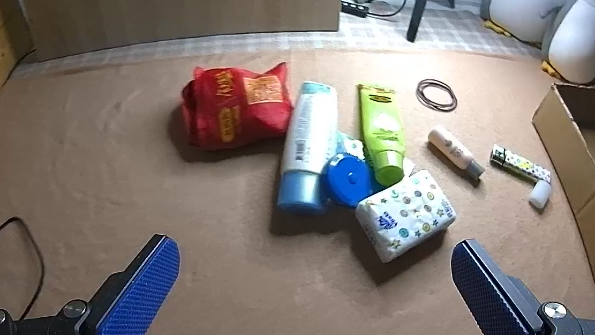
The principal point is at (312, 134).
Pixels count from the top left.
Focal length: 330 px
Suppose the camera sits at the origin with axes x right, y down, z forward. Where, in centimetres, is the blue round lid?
2.9, 3.1, 28.6
